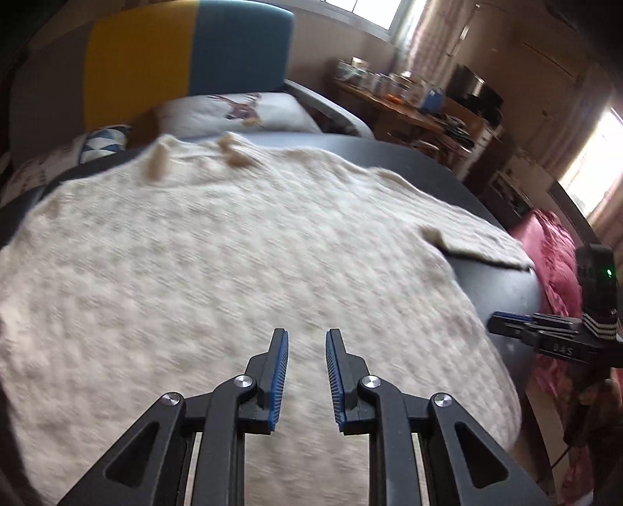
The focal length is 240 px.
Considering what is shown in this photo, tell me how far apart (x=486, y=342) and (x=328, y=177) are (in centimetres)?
27.6

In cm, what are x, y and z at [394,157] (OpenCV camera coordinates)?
(18.7, -24.0, 44.8)

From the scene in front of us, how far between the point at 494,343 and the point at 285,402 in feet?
0.805

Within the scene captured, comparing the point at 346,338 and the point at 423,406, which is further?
the point at 346,338

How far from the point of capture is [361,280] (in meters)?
0.198

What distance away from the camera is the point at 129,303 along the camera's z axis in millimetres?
133

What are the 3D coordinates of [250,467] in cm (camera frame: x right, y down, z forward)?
(-3.1, 10.9, 9.7)

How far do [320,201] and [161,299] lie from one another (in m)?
0.184

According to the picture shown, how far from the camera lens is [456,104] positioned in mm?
1345

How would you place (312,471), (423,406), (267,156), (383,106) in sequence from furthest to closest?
(383,106)
(267,156)
(312,471)
(423,406)

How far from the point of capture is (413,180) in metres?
0.400

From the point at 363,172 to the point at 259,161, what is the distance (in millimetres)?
155

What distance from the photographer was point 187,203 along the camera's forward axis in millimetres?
192

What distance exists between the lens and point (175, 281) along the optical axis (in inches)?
6.01

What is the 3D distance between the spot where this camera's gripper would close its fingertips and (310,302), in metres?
0.046

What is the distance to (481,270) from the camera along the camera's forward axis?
293 millimetres

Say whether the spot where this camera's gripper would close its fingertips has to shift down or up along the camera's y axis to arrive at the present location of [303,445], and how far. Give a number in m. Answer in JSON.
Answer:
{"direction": "down", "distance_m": 0.067}

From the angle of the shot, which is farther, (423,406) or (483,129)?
(483,129)

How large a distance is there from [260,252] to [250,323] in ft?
0.196

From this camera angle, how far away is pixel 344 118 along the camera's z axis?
1.937ft

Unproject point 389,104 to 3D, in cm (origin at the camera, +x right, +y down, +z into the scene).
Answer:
(38.5, -76.9, 87.4)

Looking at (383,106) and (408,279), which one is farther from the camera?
(383,106)

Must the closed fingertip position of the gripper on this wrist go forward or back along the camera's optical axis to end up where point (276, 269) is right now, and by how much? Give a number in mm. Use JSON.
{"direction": "forward", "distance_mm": 53}

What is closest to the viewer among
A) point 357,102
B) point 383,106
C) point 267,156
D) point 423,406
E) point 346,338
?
point 423,406

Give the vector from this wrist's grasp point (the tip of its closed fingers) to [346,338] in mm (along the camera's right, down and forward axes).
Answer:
(28, 13, 32)

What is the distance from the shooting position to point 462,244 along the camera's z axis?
0.304 meters

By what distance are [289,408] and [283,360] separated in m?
0.049
